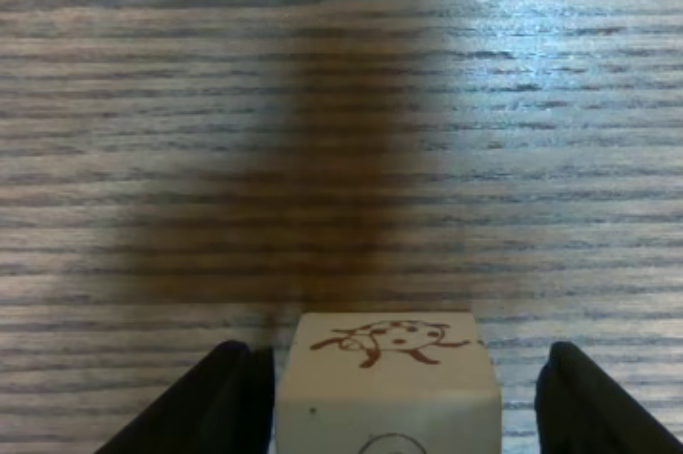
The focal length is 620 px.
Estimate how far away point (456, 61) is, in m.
0.106
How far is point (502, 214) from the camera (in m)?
0.109
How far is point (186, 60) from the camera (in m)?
0.106
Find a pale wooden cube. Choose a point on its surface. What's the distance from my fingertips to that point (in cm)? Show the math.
Where the fingertips would meet: at (377, 379), depth ~ 9.5 cm
Pale wooden cube: at (388, 403), depth ~ 8.2 cm
Ahead = object depth - fingertip depth = 8.2 - 9.5 = -1.3 cm
Right of the fingertips ~ 0.2 cm
Down from the fingertips ~ -0.1 cm
Straight-line distance = sqrt(ahead**2 + right**2 + down**2) = sqrt((-1.3)**2 + 0.2**2 + (-0.1)**2) = 1.3 cm
